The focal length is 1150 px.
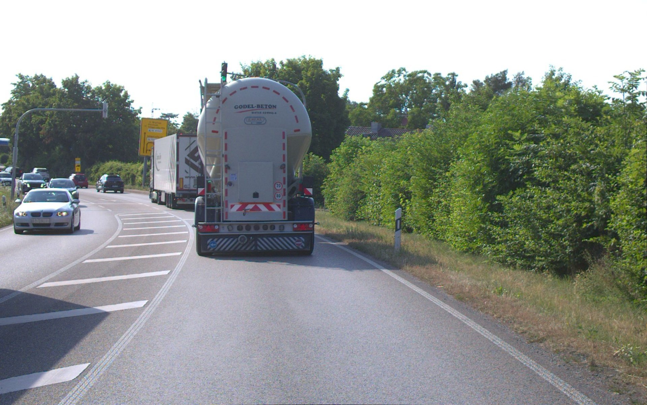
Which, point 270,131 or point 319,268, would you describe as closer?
point 319,268

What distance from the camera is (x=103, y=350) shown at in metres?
10.7

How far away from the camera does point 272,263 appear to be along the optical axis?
2224cm

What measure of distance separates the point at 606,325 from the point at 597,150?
6.43 meters

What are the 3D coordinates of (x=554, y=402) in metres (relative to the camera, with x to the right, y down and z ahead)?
(1.66, 1.44, 8.20)

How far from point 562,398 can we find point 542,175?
13.2 m

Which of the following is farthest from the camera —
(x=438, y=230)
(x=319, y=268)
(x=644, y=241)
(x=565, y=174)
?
(x=438, y=230)

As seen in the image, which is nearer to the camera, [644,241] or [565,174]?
[644,241]

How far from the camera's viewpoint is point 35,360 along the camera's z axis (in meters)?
9.98

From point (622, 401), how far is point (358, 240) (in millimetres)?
21898

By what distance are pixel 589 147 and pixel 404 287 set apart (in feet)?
12.8

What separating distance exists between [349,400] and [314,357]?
2.03 metres

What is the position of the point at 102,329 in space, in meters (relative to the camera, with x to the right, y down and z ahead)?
(-2.31, 1.38, 12.17)

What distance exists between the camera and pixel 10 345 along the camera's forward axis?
10976mm

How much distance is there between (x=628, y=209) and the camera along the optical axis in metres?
16.3

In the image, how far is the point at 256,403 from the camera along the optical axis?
26.3ft

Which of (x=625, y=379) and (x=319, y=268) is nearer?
(x=625, y=379)

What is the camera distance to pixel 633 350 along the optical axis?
1021 cm

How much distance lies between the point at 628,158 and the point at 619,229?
3.62 feet

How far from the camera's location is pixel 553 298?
15.9 m

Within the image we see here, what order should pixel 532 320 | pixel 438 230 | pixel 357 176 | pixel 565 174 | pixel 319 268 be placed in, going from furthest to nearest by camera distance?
pixel 357 176 > pixel 438 230 > pixel 319 268 > pixel 565 174 > pixel 532 320

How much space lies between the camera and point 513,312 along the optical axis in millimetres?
13508

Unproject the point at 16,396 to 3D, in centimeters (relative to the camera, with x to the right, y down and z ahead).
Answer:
(-220, 142, 833)
